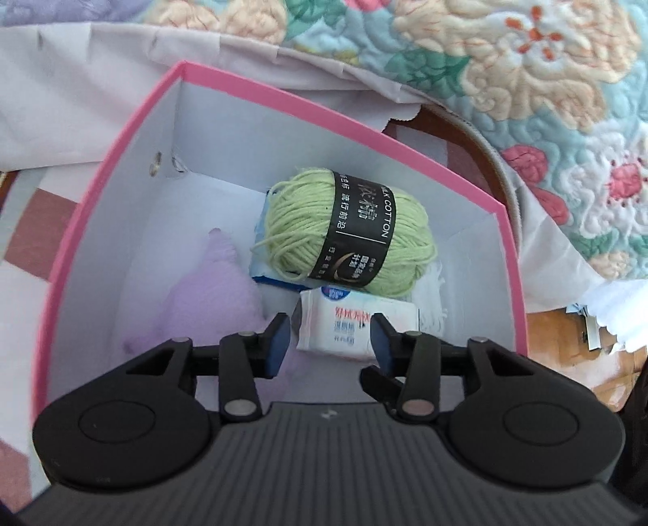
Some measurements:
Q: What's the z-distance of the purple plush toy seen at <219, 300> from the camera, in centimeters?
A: 17.8 centimeters from the camera.
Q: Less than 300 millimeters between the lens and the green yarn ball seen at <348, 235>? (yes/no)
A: Yes.
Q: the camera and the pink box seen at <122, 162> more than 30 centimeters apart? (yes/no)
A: No.
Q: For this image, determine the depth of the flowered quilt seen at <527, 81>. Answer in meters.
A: Estimated at 0.152 meters.
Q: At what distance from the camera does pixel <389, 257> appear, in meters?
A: Maybe 0.195 meters.
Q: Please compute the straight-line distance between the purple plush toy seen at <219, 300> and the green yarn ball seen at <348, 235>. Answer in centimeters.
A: Close to 8.9 centimeters.
